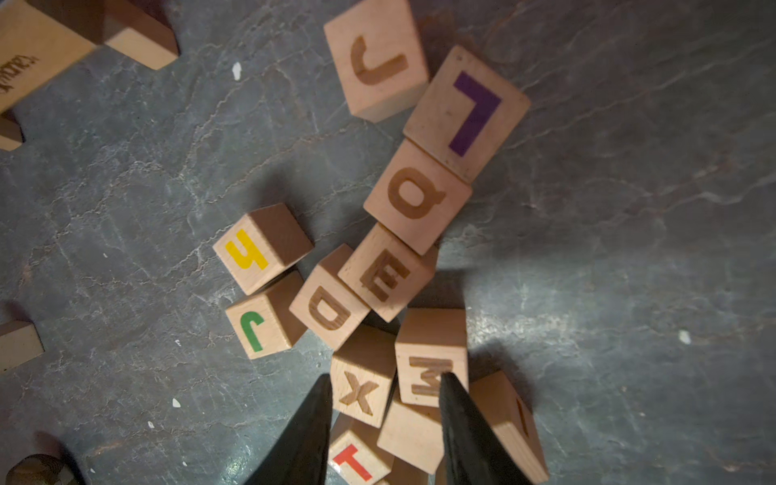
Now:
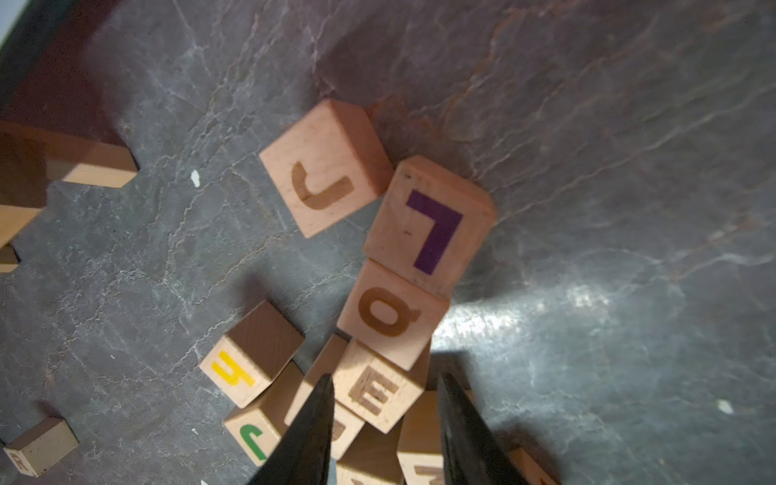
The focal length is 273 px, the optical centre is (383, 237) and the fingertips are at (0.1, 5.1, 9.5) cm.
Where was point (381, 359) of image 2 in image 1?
[399, 242]
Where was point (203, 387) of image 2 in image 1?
[197, 294]
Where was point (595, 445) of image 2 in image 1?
[568, 371]
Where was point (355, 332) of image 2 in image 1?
[379, 214]
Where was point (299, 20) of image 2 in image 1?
out of view
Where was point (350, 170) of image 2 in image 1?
[407, 48]
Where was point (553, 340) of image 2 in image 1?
[547, 264]
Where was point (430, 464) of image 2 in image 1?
[426, 355]
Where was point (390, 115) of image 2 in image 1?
[438, 30]
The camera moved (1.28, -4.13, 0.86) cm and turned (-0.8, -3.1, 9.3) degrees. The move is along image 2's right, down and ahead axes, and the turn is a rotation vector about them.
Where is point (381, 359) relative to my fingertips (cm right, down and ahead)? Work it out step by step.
In image 1: (399, 242)
Lens distortion: small
Without the rotation = (399, 242) rotated by (0.8, 3.1, -9.3) degrees = (414, 234)
Parallax in y = 234 - 359 = -125 px
Pixels from centre = 234 - 237 = -3 px
Depth = (focal length * move down - pixels from centre * move ahead) / parallax = (273 * (-4.13) - (-3) * 0.86) / (-125) = (-1127.49 - (-2.58)) / (-125) = -1124.91 / (-125) = 9.0 cm
Right of the camera: about -0.1 cm
Down from the camera: about 3.8 cm
From the fingertips = (right, down, depth) - fingertips = (-0.1, 3.8, 9.0) - (0.1, 5.1, 9.5) = (-0.2, -1.3, -0.5) cm
Is that point where the fingertips would close? maybe
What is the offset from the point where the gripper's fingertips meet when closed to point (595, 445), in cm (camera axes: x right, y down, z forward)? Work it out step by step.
In image 1: (568, 371)
Lens distortion: small
Without the rotation = (568, 371) rotated by (0.8, 3.1, -9.3) degrees = (609, 338)
Parallax in y = 338 - 445 = -107 px
Pixels from centre = 338 - 237 = 101 px
Depth = (focal length * move down - pixels from centre * move ahead) / parallax = (273 * (-4.13) - 101 * 0.86) / (-107) = (-1127.49 - 86.86) / (-107) = -1214.35 / (-107) = 11.3 cm
Right of the camera: about 8.8 cm
Down from the camera: about 8.1 cm
From the fingertips = (right, down, depth) - fingertips = (8.8, 8.1, 11.3) - (0.1, 5.1, 9.5) = (8.7, 3.0, 1.8) cm
Is that point where the fingertips would close? no
